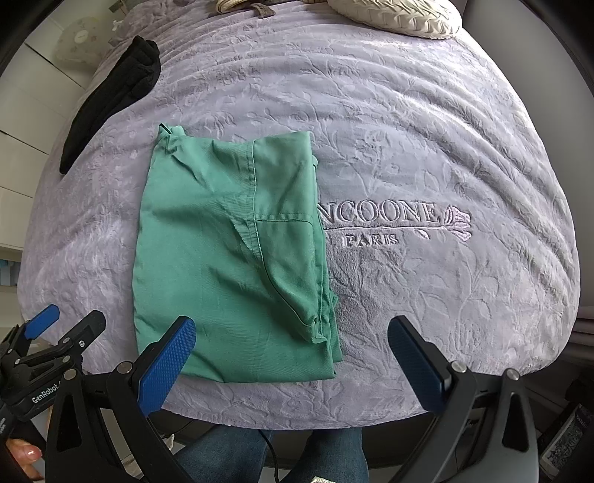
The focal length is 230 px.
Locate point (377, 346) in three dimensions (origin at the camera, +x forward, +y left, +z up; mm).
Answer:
(216, -87, -98)

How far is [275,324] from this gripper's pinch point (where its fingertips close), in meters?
0.094

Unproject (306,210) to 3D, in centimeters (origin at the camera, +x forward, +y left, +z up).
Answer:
(22.1, -1.2, 4.2)

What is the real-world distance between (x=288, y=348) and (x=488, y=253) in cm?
27.7

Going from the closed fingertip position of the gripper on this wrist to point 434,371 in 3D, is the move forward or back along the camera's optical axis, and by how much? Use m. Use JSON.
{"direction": "back", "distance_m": 0.067}

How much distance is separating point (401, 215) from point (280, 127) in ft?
0.694

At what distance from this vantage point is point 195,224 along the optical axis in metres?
0.255

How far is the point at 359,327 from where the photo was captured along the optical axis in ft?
0.744

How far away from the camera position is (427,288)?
22.2 centimetres

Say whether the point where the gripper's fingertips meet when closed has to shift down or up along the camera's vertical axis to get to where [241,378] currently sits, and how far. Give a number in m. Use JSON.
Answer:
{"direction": "down", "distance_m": 0.092}

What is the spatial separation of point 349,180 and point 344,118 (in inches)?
4.10

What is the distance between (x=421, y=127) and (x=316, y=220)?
0.237 meters

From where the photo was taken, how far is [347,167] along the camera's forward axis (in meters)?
0.277

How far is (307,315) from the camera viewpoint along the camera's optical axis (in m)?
0.190

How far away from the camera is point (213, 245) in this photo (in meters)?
0.249

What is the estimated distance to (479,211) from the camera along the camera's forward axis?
0.779ft

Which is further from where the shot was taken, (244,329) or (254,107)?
(254,107)

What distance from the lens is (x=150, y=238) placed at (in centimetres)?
25.9

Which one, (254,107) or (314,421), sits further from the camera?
(254,107)

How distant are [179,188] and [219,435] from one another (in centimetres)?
41.2

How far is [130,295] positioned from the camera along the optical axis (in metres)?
0.299

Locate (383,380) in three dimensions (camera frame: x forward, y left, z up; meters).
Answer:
(0.206, -0.097, -0.138)

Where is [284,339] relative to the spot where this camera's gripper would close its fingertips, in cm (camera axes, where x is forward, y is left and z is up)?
(8.1, 1.0, -4.7)

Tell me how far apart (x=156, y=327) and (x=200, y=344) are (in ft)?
0.211
